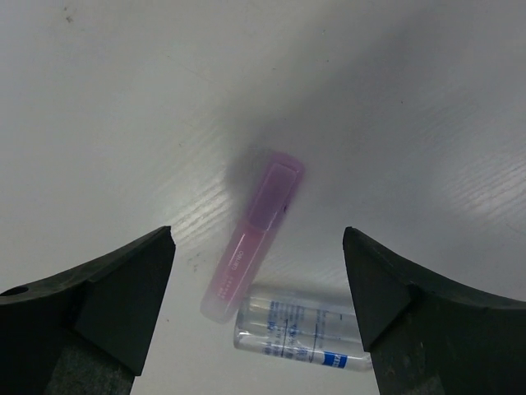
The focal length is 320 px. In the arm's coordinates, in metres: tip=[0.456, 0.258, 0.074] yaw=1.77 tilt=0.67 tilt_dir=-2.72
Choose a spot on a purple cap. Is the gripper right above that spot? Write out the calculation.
Purple cap: pixel (283, 173)
Going straight down, the gripper lands at: (275, 208)
Gap right in the picture ≈ 0.005 m
Gap up in the picture ≈ 0.021 m
Picture right, in the arm's axes = (cos(yaw), sin(yaw)) = (cos(1.77), sin(1.77)) = (-0.198, 0.980)
Picture up, in the arm's axes = (-sin(yaw), cos(yaw)) = (-0.980, -0.198)
Move = gap right · picture right + gap up · picture up = 0.005 · (-0.198, 0.980) + 0.021 · (-0.980, -0.198) = (-0.022, 0.001) m
Goal = tip + move = (0.456, 0.258) + (-0.022, 0.001) = (0.434, 0.259) m
Length of the move = √((-0.022)² + 0.001²) = 0.022 m
Lined up (within 0.02 m)? 0.022 ≥ 0.02, so no
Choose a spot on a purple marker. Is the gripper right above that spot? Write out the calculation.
Purple marker: pixel (256, 230)
Going straight down, the gripper lands at: (275, 208)
Gap right in the picture ≈ -0.011 m
Gap up in the picture ≈ -0.015 m
Picture right, in the arm's axes = (cos(yaw), sin(yaw)) = (cos(1.77), sin(1.77)) = (-0.198, 0.980)
Picture up, in the arm's axes = (-sin(yaw), cos(yaw)) = (-0.980, -0.198)
Move = gap right · picture right + gap up · picture up = -0.011 · (-0.198, 0.980) + (-0.015) · (-0.980, -0.198) = (0.017, -0.008) m
Goal = tip + move = (0.456, 0.258) + (0.017, -0.008) = (0.473, 0.250) m
Length of the move = √(0.017² + (-0.008)²) = 0.019 m
Lined up (within 0.02 m)? 0.019 < 0.02, so yes
